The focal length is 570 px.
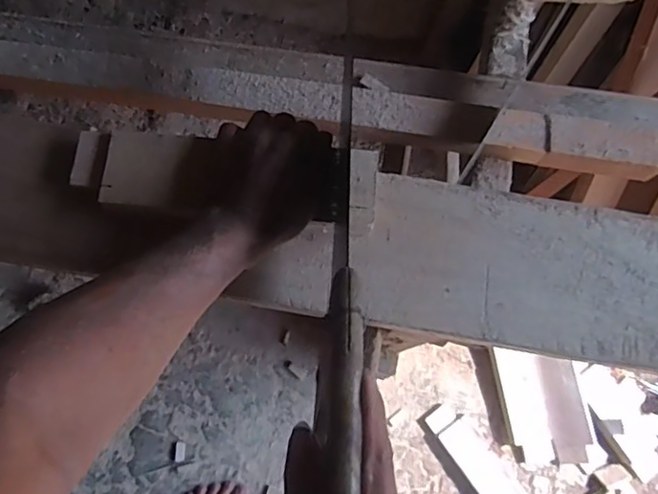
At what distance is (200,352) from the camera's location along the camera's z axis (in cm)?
113.7

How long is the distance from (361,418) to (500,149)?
40.3 cm

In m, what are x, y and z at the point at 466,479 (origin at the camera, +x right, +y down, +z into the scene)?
(0.249, 0.429, 1.138)

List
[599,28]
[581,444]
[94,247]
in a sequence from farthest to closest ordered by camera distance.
1. [581,444]
2. [599,28]
3. [94,247]

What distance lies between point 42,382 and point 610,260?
46.9 cm

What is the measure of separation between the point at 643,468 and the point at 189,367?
87.9cm

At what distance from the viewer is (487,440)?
1.159 m

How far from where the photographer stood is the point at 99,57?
61.7 centimetres

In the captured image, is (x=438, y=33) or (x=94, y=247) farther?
(x=438, y=33)

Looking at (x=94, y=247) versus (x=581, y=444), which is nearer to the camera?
(x=94, y=247)

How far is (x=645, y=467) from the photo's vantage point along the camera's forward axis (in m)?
1.175

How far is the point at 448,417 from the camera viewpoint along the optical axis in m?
1.162

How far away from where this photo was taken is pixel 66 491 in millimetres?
270

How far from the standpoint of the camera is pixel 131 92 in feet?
2.008

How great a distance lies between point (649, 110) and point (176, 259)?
0.592 metres

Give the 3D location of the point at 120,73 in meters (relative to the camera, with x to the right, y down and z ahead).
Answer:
(-0.241, -0.200, 0.614)

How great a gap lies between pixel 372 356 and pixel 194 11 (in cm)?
87.0

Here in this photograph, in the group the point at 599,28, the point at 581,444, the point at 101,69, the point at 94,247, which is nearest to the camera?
the point at 94,247

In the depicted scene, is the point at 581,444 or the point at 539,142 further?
the point at 581,444

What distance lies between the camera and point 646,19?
83.4cm

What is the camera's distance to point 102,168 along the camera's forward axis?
48.4cm

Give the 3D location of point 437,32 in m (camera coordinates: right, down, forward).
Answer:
(0.221, -0.450, 1.174)

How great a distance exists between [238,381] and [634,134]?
805 millimetres
